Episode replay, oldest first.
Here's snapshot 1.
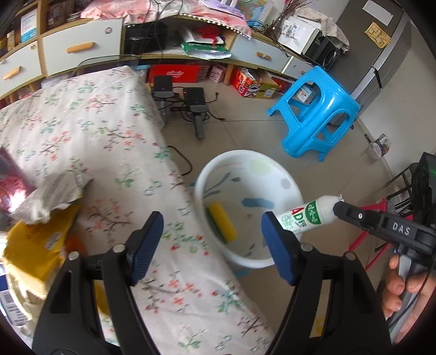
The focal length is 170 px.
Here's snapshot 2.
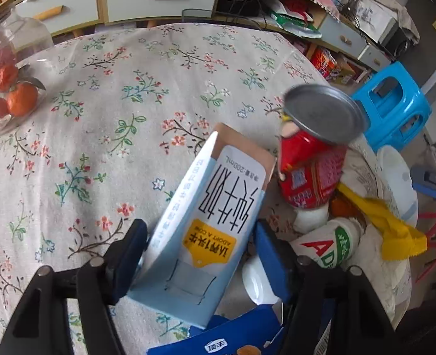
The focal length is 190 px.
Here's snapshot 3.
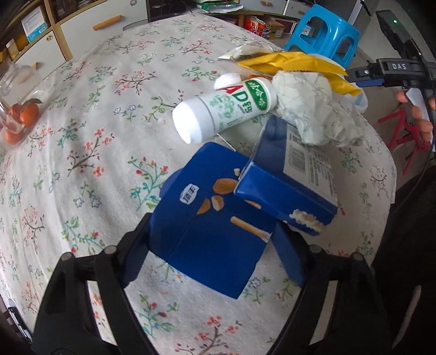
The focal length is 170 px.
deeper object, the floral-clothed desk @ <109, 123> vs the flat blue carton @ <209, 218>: the floral-clothed desk
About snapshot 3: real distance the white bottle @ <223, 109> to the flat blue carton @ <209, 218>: 79 mm
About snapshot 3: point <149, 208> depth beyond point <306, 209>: 39 mm
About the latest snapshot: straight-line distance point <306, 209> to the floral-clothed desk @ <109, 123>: 187 mm
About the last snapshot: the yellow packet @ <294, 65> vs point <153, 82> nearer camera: the yellow packet @ <294, 65>
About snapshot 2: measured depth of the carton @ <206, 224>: 101 mm
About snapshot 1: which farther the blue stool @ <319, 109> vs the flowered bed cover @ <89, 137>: the blue stool
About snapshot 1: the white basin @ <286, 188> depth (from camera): 288 mm
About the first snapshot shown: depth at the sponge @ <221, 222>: 383 mm
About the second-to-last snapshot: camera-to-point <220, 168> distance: 115 mm
